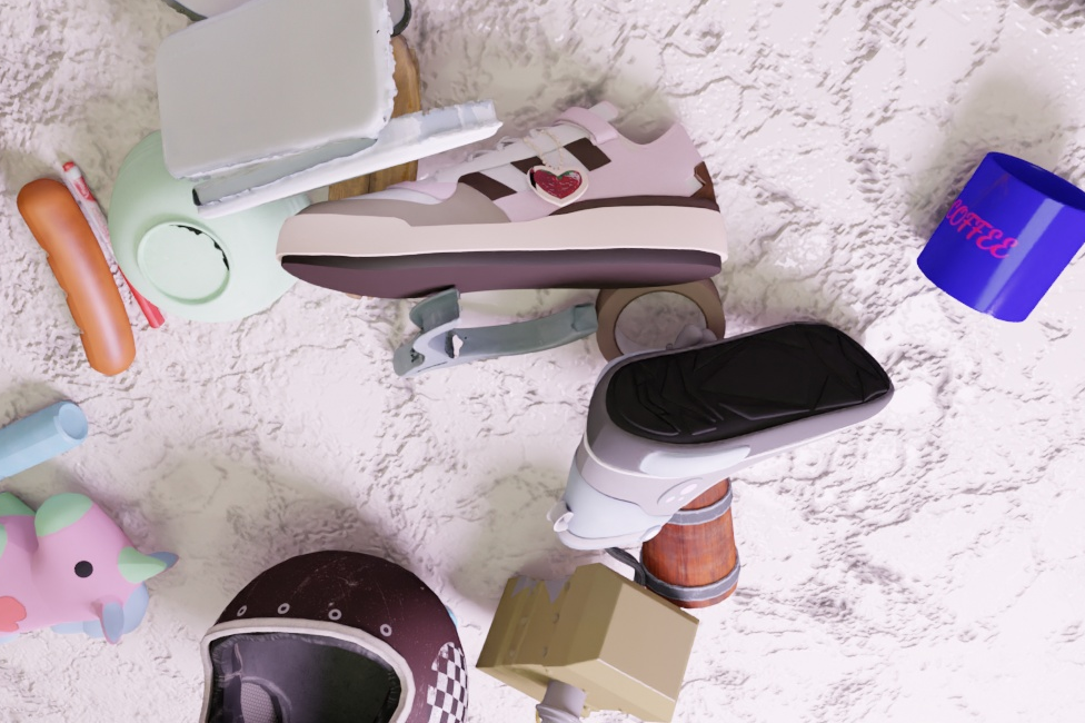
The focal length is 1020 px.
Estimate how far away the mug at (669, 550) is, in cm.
82.1
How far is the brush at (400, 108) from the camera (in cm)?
70.3
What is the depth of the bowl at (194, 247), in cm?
72.4
